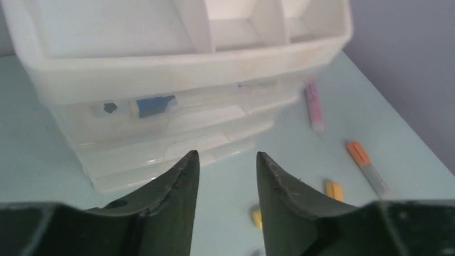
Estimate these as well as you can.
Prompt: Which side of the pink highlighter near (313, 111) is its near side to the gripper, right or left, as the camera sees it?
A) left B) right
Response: A

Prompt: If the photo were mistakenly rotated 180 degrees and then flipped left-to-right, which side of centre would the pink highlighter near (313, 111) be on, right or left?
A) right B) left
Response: A

